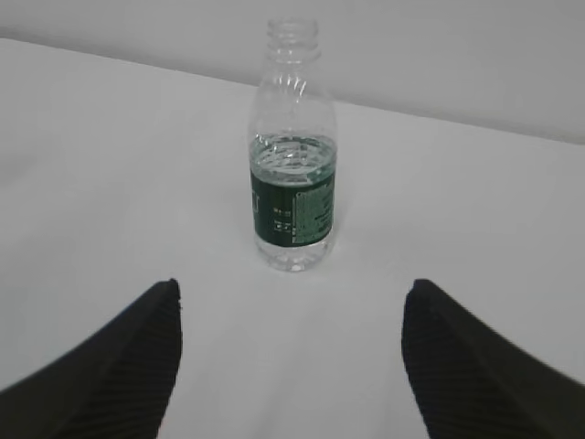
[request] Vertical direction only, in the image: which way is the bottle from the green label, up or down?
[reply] up
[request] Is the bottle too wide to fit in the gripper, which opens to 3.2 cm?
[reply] Yes.
